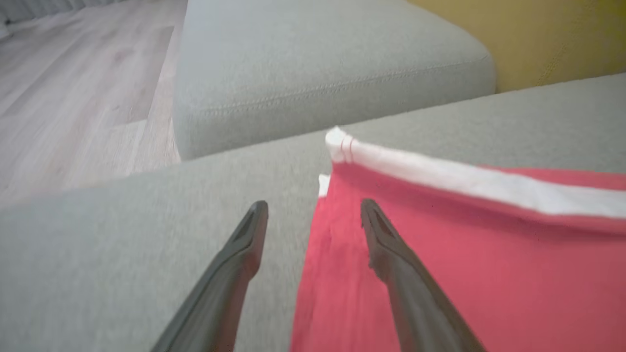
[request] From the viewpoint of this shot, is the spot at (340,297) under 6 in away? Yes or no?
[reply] yes
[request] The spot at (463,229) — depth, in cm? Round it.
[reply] Depth: 13 cm.
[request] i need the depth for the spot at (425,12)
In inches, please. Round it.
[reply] The camera is 19 in from the spot at (425,12).
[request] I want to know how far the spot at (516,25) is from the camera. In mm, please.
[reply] About 393 mm.
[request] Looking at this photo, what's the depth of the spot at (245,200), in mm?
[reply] The camera is 156 mm from the spot at (245,200).
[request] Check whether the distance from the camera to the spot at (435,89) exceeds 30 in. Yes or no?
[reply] no
